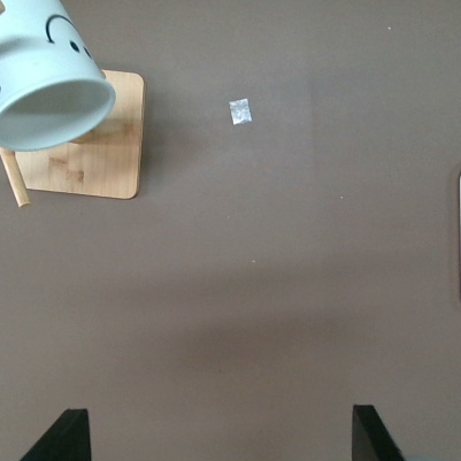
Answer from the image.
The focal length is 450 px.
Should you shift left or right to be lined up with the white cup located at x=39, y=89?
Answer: I'd say left.
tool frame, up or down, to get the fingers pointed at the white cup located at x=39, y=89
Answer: Shift up.
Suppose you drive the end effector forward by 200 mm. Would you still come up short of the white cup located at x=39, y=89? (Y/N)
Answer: N
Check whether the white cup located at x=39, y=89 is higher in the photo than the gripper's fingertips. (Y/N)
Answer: Y.
